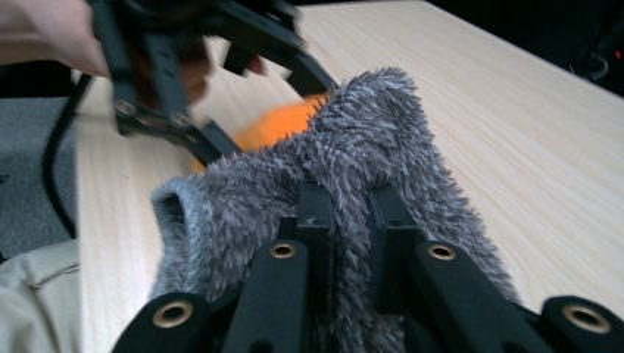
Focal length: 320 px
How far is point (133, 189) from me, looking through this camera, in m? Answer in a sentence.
The distance between the camera and point (133, 189) comes out to 0.231 m.
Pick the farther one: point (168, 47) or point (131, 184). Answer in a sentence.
Of point (168, 47) and point (131, 184), the camera is farther from point (131, 184).
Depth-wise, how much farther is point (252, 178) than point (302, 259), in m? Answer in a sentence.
The front-to-back separation from point (302, 259) back to point (252, 178) is 0.032 m.
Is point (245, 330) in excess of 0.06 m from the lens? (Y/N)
N
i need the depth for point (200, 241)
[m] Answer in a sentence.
The depth at point (200, 241) is 0.084 m.
